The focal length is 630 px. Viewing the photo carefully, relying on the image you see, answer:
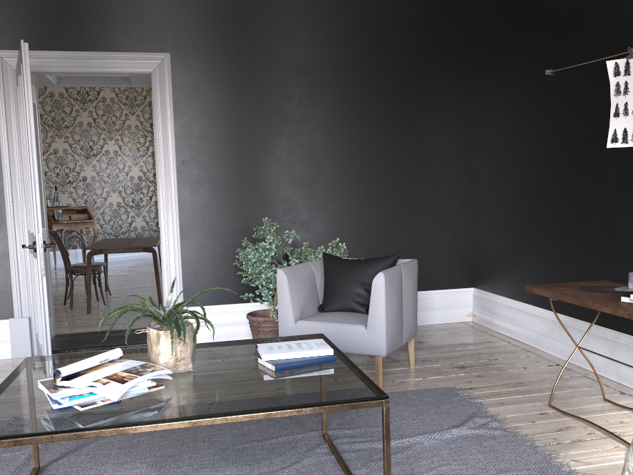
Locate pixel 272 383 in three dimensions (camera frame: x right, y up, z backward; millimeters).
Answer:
(-170, -567, -2445)

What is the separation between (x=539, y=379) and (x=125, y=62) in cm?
413

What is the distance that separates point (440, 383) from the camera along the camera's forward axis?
4214 mm

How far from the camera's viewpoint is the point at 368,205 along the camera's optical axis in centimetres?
593

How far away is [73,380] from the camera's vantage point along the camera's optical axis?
2212mm

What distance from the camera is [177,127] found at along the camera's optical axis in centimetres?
553

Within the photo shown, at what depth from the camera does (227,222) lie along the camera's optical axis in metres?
5.67

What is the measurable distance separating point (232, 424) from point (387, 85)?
11.7 feet

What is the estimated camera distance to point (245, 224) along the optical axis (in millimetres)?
5705

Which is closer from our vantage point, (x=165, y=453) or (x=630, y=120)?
(x=165, y=453)

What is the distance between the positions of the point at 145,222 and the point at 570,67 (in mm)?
11167

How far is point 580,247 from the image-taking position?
177 inches

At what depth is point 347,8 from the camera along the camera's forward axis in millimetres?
5782

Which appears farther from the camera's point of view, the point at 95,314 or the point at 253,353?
the point at 95,314

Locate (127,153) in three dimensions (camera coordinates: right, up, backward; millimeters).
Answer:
(-4077, 1807, -13789)

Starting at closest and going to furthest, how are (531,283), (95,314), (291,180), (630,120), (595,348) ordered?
(630,120) → (595,348) → (531,283) → (291,180) → (95,314)

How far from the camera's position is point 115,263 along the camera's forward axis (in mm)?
13100

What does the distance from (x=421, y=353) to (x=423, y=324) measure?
1.08 meters

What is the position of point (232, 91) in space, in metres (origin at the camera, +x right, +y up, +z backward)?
(-0.74, 1.28, -5.61)

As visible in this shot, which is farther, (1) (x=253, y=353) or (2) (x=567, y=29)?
(2) (x=567, y=29)

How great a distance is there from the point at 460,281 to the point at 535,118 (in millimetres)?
1824

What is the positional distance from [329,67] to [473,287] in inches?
99.2

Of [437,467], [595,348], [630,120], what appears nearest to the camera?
[437,467]
